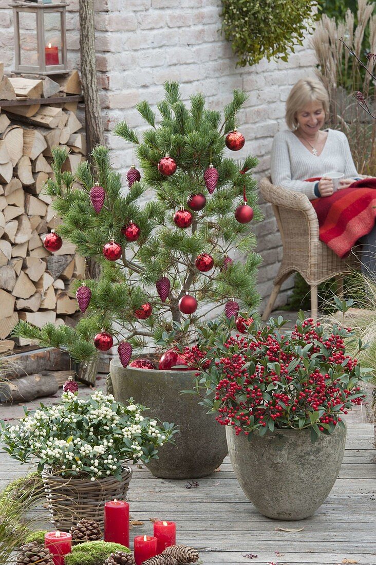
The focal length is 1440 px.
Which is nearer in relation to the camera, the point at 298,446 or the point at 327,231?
the point at 298,446

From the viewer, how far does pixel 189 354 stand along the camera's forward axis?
4057 millimetres

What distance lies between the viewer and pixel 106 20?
6.65m

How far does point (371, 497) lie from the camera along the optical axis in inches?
169

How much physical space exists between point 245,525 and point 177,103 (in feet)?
4.70

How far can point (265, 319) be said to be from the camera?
8.78 meters

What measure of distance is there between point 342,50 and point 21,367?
3972 millimetres

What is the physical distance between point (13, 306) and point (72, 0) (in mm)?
1473

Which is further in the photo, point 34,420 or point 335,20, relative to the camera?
point 335,20

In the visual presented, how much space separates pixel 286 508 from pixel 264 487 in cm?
9

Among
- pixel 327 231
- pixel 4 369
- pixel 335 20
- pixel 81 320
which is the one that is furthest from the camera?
pixel 335 20

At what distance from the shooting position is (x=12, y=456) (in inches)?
150

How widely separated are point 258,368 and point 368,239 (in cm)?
396

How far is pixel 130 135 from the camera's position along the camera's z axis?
469cm

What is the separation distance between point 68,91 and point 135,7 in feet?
1.97

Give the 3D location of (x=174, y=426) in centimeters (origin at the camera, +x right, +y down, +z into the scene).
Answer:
(-4, 44, 442)

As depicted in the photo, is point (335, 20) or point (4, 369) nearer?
point (4, 369)

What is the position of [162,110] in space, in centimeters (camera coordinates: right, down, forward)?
(-8, -56, 472)

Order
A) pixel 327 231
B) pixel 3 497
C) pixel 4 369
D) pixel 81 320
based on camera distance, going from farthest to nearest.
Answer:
pixel 327 231, pixel 4 369, pixel 81 320, pixel 3 497

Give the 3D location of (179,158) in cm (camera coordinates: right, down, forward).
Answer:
(-3, -40, 464)

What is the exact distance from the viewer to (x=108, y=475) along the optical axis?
151 inches

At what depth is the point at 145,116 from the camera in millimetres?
4680

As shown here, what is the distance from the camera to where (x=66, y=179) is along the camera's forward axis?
177 inches
